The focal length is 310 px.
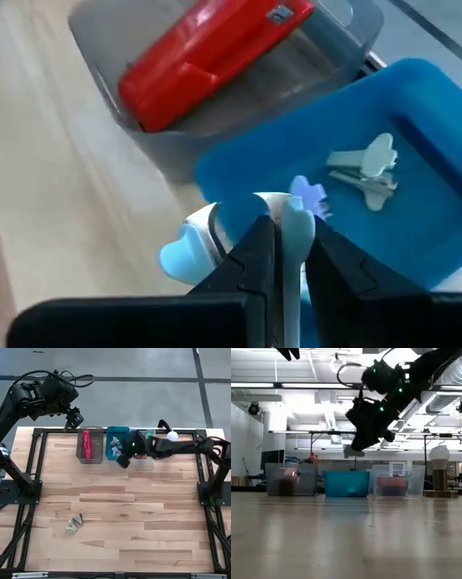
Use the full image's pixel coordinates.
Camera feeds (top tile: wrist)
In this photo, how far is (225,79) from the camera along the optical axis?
26.2 cm

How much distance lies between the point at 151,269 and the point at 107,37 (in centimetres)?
17.4

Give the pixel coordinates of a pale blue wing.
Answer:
[185,256]

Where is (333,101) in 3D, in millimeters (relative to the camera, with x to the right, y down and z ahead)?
(70, -49, 204)

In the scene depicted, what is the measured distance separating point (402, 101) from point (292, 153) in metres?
0.102

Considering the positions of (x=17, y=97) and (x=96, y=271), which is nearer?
(x=96, y=271)

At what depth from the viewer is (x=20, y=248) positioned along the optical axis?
237 millimetres

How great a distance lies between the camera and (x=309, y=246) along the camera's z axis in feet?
0.281

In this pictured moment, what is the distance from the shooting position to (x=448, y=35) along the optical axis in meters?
1.538

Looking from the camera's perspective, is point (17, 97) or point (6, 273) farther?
point (17, 97)

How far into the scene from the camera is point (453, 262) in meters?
0.159

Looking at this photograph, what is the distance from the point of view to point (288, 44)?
0.312m

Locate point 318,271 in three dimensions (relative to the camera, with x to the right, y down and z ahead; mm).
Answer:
(23, 25, 78)

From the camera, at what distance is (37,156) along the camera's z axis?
0.274 meters

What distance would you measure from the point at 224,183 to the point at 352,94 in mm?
108

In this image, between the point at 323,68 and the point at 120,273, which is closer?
the point at 120,273

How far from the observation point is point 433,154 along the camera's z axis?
0.766 ft
